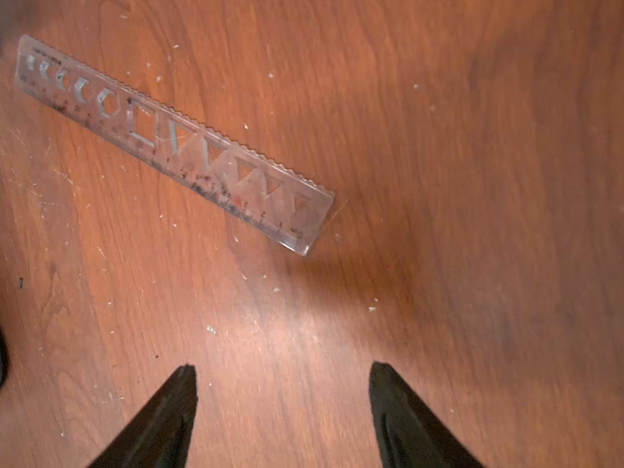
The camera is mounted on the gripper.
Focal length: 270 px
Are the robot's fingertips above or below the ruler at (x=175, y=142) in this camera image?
below
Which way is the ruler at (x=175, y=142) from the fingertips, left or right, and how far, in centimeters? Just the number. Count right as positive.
-5.9
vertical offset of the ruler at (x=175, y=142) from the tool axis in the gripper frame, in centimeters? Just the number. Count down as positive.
-6.2
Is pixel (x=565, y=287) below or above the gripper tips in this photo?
above
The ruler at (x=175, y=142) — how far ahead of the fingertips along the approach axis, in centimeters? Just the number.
7.9
